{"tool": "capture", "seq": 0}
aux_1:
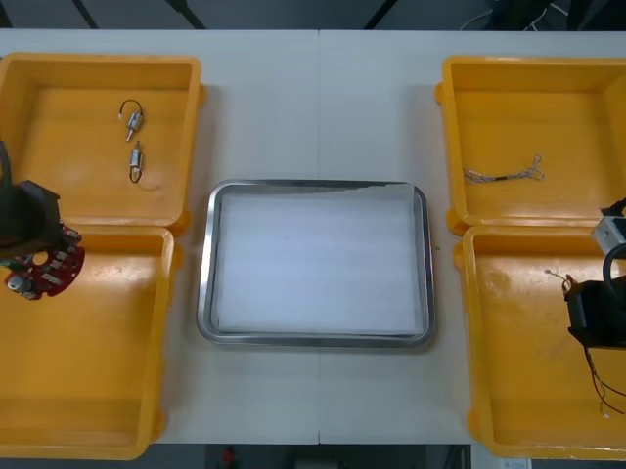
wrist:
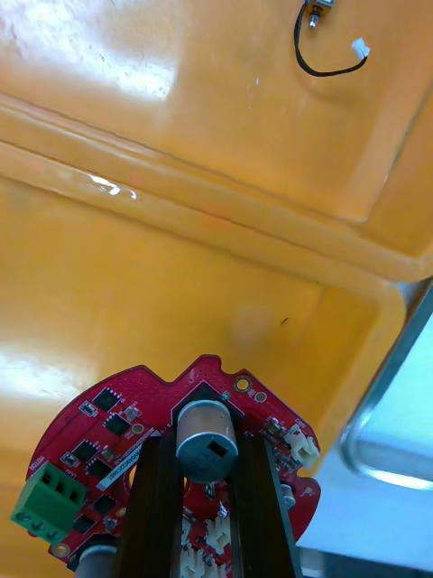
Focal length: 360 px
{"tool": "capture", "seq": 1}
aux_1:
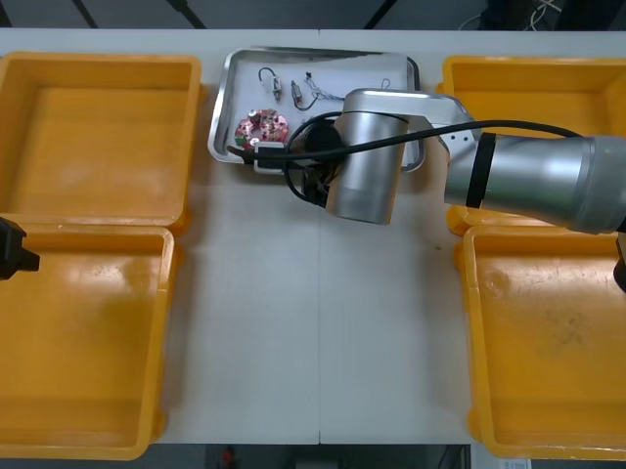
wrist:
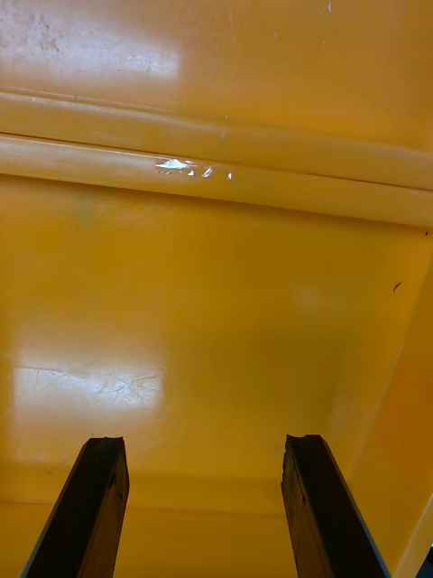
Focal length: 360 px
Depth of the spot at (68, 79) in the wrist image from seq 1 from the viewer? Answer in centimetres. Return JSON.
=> {"result_cm": 18.6}
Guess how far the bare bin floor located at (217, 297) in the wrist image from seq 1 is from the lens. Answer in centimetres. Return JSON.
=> {"result_cm": 23.2}
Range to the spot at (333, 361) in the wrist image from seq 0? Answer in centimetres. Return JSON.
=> {"result_cm": 23.0}
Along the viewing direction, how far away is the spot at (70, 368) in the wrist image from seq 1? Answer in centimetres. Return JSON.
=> {"result_cm": 24.7}
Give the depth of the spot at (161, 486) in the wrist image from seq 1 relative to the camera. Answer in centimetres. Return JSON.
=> {"result_cm": 28.9}
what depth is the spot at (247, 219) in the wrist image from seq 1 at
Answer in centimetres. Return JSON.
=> {"result_cm": 21.5}
